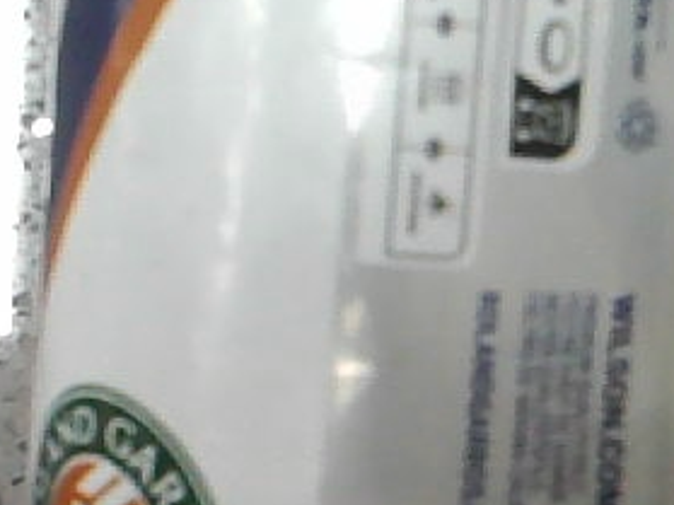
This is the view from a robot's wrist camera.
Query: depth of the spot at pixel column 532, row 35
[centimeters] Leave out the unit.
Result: 8.6
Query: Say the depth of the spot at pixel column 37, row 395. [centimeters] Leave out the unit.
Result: 9.9
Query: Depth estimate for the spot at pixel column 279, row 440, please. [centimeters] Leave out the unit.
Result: 8.6
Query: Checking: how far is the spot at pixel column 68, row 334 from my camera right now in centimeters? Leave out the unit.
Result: 9.4
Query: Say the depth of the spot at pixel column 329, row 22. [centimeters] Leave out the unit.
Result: 8.4
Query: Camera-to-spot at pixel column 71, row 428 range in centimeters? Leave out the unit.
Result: 9.3
